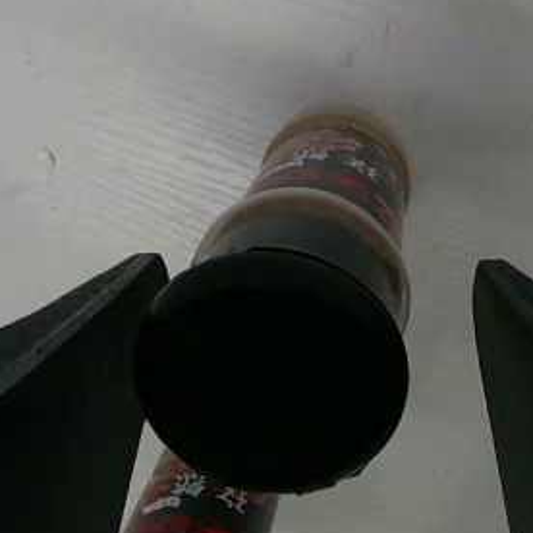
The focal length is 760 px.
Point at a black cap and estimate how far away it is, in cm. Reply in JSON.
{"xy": [271, 360], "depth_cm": 10.7}
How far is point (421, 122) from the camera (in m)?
0.201
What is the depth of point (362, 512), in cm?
24.2
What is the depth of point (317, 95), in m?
0.201
